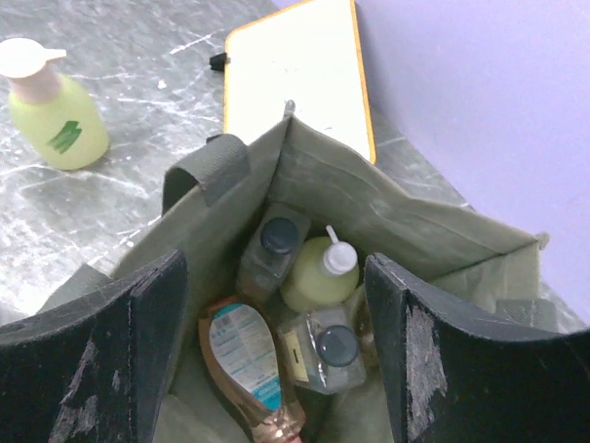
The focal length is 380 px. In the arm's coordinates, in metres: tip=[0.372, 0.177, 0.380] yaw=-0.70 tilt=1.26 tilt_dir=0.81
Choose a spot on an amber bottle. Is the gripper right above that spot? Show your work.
Amber bottle: pixel (250, 366)
Going straight down, the gripper lands at: (240, 327)
Gap right in the image ≈ 0.013 m
Gap up in the image ≈ -0.043 m
Image right, in the arm's axes = (cos(yaw), sin(yaw)) = (cos(-0.70), sin(-0.70)) = (0.765, -0.644)
Image up, in the arm's axes = (-sin(yaw), cos(yaw)) = (0.644, 0.765)
Move = gap right * image right + gap up * image up = 0.013 * (0.765, -0.644) + (-0.043) * (0.644, 0.765) = (-0.018, -0.041) m
New position = tip + move = (0.372, 0.177) + (-0.018, -0.041) = (0.354, 0.136) m
Distance to move = sqrt((-0.018)^2 + (-0.041)^2) = 0.045 m
Lined up (within 0.02 m)? 0.045 >= 0.02, so no
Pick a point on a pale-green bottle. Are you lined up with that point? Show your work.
Pale-green bottle: pixel (315, 278)
Going straight down, the gripper lands at: (240, 327)
Gap right in the image ≈ 0.073 m
Gap up in the image ≈ 0.044 m
Image right, in the arm's axes = (cos(yaw), sin(yaw)) = (cos(-0.70), sin(-0.70)) = (0.765, -0.644)
Image up, in the arm's axes = (-sin(yaw), cos(yaw)) = (0.644, 0.765)
Move = gap right * image right + gap up * image up = 0.073 * (0.765, -0.644) + 0.044 * (0.644, 0.765) = (0.084, -0.013) m
New position = tip + move = (0.372, 0.177) + (0.084, -0.013) = (0.456, 0.164) m
Distance to move = sqrt(0.084^2 + (-0.013)^2) = 0.085 m
Lined up (within 0.02 m)? 0.085 >= 0.02, so no
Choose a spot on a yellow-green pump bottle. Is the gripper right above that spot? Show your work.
Yellow-green pump bottle: pixel (55, 117)
Going straight down, the gripper lands at: (240, 327)
Gap right in the image ≈ -0.221 m
Gap up in the image ≈ 0.214 m
Image right, in the arm's axes = (cos(yaw), sin(yaw)) = (cos(-0.70), sin(-0.70)) = (0.765, -0.644)
Image up, in the arm's axes = (-sin(yaw), cos(yaw)) = (0.644, 0.765)
Move = gap right * image right + gap up * image up = -0.221 * (0.765, -0.644) + 0.214 * (0.644, 0.765) = (-0.031, 0.306) m
New position = tip + move = (0.372, 0.177) + (-0.031, 0.306) = (0.341, 0.483) m
Distance to move = sqrt((-0.031)^2 + 0.306^2) = 0.308 m
Lined up (within 0.02 m)? 0.308 >= 0.02, so no
